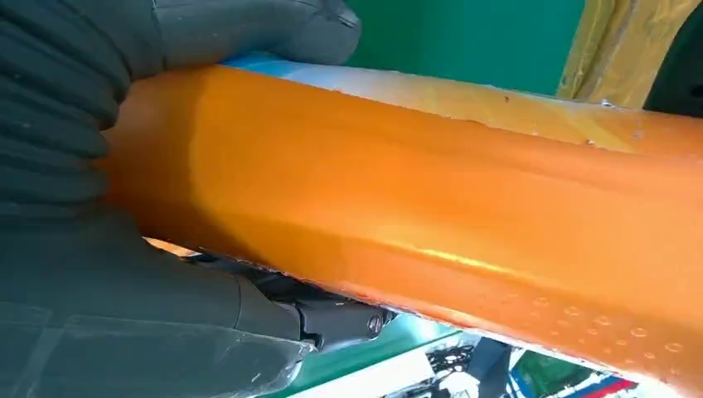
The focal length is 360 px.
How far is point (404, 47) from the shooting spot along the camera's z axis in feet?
0.810
